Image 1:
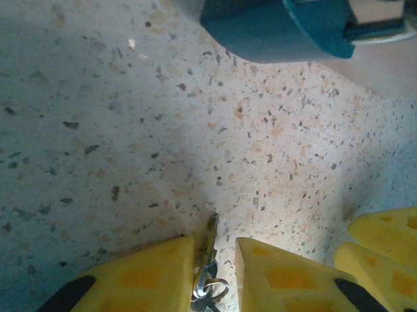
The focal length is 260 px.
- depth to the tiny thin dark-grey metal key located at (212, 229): 95 millimetres
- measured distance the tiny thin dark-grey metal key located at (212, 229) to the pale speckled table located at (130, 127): 47 millimetres
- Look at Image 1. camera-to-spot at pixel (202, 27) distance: 68 millimetres
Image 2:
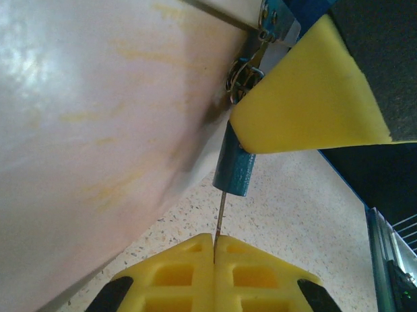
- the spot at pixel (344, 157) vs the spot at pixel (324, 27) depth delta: 601 millimetres
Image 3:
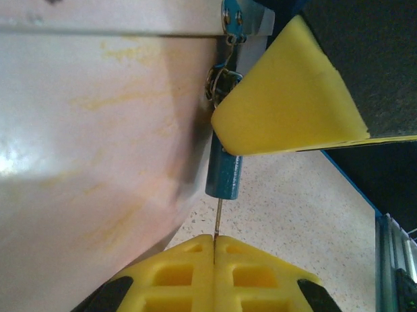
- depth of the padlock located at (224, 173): 83 millimetres
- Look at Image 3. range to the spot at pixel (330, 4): 65 millimetres
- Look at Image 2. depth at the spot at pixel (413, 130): 64 millimetres
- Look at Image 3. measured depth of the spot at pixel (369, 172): 632 millimetres
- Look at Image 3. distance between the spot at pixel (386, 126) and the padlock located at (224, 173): 45 millimetres
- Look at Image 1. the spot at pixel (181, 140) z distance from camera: 80 millimetres
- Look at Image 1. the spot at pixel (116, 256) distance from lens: 79 millimetres
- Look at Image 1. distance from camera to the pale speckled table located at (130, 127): 71 millimetres
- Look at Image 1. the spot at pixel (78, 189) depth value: 68 millimetres
